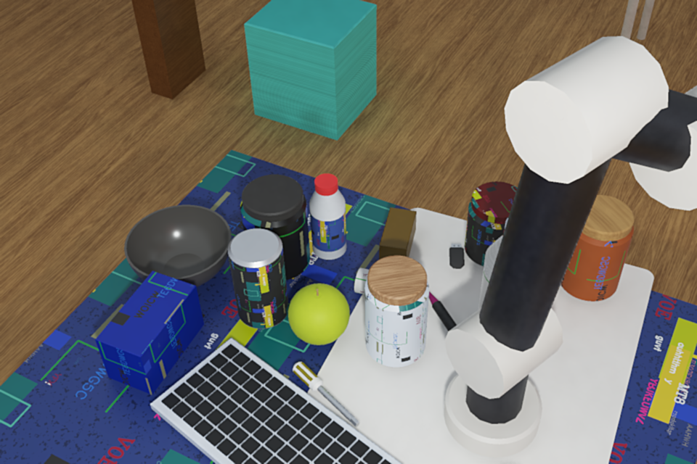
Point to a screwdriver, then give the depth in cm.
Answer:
(319, 387), 102.6 cm

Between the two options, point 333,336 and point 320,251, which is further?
point 320,251

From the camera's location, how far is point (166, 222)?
1202mm

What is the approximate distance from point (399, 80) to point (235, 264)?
189.0 centimetres

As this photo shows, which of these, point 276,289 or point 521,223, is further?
point 276,289

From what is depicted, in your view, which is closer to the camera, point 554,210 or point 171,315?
point 554,210

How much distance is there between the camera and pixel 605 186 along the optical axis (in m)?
2.43

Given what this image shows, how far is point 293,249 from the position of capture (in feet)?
3.70

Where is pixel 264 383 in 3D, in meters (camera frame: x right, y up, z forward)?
(-0.100, -0.181, 1.029)

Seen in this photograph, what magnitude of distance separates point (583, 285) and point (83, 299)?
4.709 ft

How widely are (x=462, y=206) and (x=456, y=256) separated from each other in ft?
3.99

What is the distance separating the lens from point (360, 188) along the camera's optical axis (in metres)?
2.44

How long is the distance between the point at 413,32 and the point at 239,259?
215.4 cm

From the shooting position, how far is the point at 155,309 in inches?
40.83

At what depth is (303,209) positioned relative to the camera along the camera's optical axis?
1.11 m

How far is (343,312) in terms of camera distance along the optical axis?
1055 mm

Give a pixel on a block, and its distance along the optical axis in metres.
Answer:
(398, 233), 1.172 metres

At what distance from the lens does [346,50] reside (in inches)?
96.47

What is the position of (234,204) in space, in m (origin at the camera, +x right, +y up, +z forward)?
(-0.169, 0.040, 1.279)
